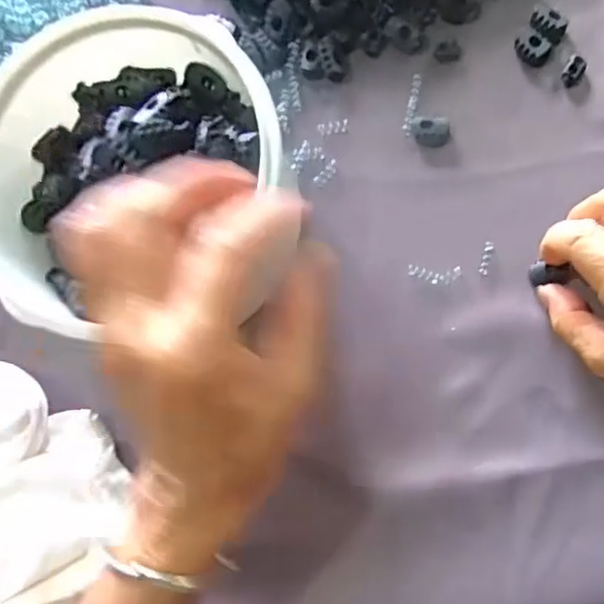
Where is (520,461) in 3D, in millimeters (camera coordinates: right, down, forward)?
(119, 86, 279)

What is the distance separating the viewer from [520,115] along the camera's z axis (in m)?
0.337

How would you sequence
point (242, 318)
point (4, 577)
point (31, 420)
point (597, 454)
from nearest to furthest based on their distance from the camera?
1. point (242, 318)
2. point (597, 454)
3. point (4, 577)
4. point (31, 420)

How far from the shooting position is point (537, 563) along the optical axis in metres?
0.268

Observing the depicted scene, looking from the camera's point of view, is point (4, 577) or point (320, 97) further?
point (320, 97)

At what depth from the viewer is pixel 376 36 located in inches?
14.70

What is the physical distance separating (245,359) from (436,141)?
203mm

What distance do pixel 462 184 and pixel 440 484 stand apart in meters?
0.177

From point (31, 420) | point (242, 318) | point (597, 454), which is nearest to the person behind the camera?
point (242, 318)

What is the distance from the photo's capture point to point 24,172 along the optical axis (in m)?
0.362

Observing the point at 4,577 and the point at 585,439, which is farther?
the point at 4,577

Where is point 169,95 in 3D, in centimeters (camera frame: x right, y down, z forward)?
(-6.0, -9.8, 33.1)

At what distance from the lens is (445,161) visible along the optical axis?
1.128 ft

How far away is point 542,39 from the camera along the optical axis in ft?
1.090

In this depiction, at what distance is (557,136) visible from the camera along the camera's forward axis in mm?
328

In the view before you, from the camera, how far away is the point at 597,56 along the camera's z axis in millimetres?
328

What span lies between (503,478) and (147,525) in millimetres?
177

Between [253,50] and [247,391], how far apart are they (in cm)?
25.4

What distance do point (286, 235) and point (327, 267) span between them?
0.067ft

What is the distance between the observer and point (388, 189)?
350 millimetres

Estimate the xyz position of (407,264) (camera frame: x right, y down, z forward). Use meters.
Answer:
(0.064, -0.020, 0.331)

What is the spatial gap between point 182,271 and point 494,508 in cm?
19.9

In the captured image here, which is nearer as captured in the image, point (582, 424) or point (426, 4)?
point (582, 424)
